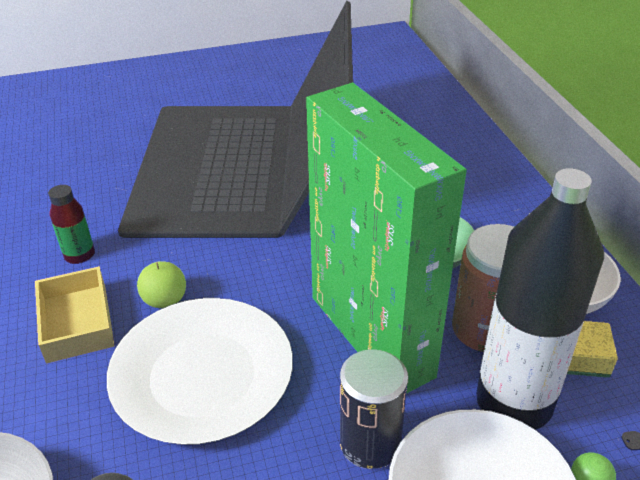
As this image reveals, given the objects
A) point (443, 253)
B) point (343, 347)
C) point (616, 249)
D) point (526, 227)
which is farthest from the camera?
point (616, 249)

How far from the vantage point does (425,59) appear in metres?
1.459

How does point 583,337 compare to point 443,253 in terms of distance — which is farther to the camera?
point 583,337

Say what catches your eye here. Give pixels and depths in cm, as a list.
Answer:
- bottle (541, 304): 66.7 cm
- can (372, 407): 68.7 cm

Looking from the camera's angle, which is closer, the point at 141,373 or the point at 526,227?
the point at 526,227

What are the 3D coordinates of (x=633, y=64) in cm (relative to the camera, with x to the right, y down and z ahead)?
(130.3, -72.9, 300.0)

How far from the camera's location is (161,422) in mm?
796

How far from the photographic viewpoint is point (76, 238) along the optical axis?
0.985 m

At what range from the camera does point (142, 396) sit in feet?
2.714

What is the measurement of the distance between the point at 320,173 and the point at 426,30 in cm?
88.1

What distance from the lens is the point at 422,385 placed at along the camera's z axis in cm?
84.3

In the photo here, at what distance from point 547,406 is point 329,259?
291 millimetres

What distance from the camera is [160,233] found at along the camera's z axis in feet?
3.424

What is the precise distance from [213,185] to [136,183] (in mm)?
122

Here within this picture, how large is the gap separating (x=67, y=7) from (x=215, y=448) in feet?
3.195

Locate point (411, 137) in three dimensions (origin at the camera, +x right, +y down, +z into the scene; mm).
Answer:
(88, -99, 695)

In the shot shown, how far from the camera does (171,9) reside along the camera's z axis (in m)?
1.441

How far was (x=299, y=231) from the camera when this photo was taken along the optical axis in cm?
105.8
